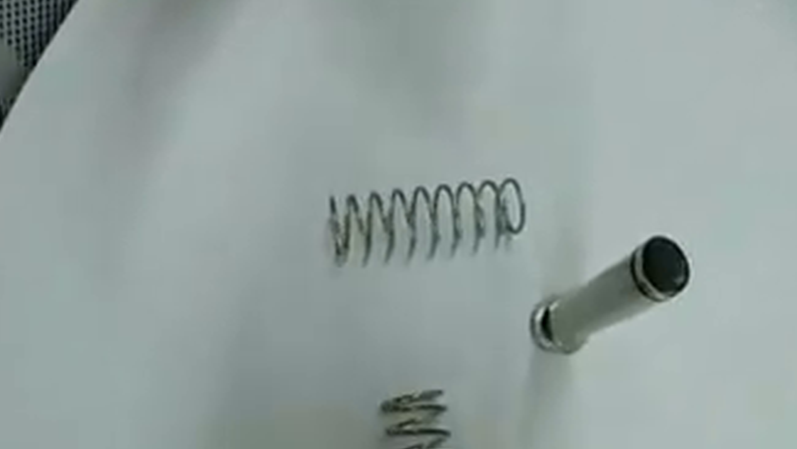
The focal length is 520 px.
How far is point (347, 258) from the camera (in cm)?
13.9
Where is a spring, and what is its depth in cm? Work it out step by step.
Pixel: (472, 212)
Edges: (329, 233), (527, 211)
Apparent size = √((527 − 329)² + (233 − 211)²) = 199 px
Real size ≈ 5.7 cm
Distance from the camera = focal length × real size ÷ apparent size = 520 × 5.7 ÷ 199 = 14.9 cm
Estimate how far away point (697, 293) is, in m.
0.146
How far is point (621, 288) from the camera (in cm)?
9.3
